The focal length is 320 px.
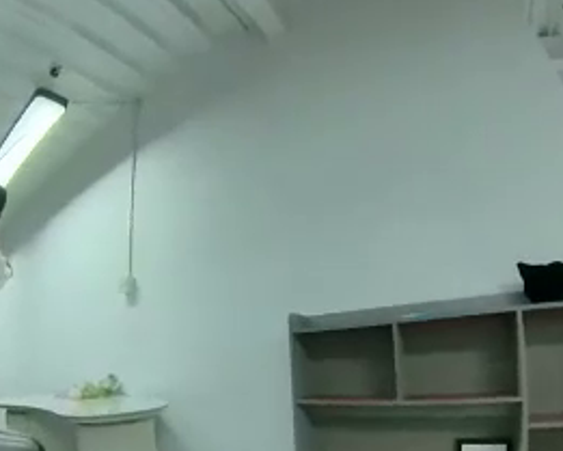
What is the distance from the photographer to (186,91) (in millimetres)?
1851

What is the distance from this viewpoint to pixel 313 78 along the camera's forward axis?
139.8 centimetres

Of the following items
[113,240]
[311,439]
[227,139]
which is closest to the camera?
[311,439]

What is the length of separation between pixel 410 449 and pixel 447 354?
0.975ft

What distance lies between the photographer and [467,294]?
0.858 m

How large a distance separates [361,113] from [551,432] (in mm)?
1162

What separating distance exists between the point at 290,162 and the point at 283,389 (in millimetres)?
845

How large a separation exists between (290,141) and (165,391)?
3.911ft

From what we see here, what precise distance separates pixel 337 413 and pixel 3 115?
9.033 feet

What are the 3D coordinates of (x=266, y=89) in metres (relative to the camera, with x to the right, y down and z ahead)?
(-0.061, -0.612, 1.515)

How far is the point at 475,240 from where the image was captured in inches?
35.37

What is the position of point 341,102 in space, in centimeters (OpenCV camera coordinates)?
(22.6, -46.9, 128.4)

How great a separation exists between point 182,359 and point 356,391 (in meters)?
0.773

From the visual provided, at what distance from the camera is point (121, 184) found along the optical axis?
191.2 cm

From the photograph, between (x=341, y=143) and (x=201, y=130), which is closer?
(x=341, y=143)

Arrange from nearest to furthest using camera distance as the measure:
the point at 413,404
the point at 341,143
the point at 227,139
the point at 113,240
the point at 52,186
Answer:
the point at 413,404 < the point at 341,143 < the point at 227,139 < the point at 113,240 < the point at 52,186

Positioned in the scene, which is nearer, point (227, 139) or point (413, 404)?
point (413, 404)

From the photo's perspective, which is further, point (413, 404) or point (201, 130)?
point (201, 130)

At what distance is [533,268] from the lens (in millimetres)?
743

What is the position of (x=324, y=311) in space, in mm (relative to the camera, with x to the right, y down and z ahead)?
(144, 274, 1040)

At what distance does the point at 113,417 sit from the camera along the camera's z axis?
30.81 inches

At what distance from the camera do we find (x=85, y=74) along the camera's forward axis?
6.275 ft

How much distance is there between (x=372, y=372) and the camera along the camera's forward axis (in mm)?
889
